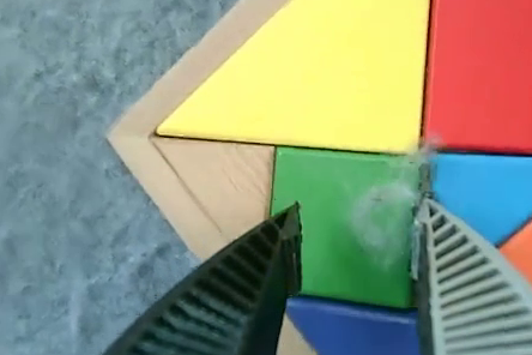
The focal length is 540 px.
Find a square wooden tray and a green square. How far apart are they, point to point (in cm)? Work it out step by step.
Square wooden tray: at (139, 139), depth ≈ 14.2 cm
Green square: at (339, 203), depth ≈ 13.0 cm
Gap in the image plane ≈ 5.5 cm
Depth gap = 14.2 − 13.0 = 1.2 cm
Distance = √(gap in the image plane² + depth gap²) = √(5.5² + 1.2²) = 5.6 cm
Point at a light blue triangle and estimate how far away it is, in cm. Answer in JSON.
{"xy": [495, 191], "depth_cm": 12.1}
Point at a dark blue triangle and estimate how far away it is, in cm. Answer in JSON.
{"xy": [356, 347], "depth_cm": 13.0}
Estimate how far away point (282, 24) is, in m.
0.133
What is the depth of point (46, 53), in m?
0.158
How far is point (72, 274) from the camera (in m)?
0.155
